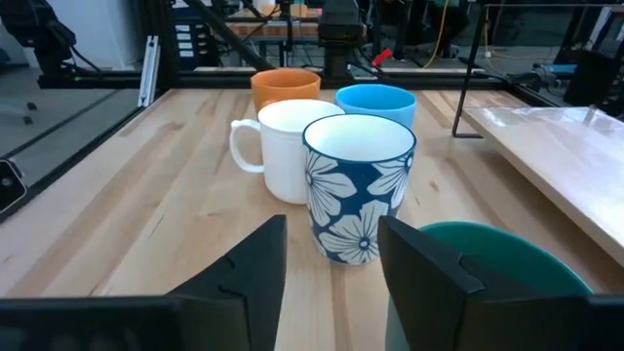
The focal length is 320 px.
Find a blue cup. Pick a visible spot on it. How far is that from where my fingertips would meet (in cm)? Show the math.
Where the fingertips would meet: pixel (341, 229), depth ≈ 10.9 cm
Blue cup: pixel (382, 100), depth ≈ 38.3 cm
Forward = object depth - fingertip depth = 38.3 - 10.9 = 27.4 cm
Right of the fingertips ≈ 7.6 cm
Down from the fingertips ≈ -10.8 cm
Total distance = sqrt(forward^2 + right^2 + down^2) = sqrt(27.4^2 + 7.6^2 + (-10.8)^2) = 30.4 cm
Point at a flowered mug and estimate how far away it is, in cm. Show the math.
Position in the image: (358, 145)
Opposite edges: (359, 115), (359, 263)
Apparent size = 263 - 115 = 148 px
Real size ≈ 12.3 cm
Distance from the camera = focal length * real size / apparent size = 320 * 12.3 / 148 = 26.6 cm
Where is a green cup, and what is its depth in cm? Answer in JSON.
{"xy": [501, 250], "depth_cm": 15.4}
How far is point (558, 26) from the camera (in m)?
3.693
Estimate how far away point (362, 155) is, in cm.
26.9
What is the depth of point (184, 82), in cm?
67.4
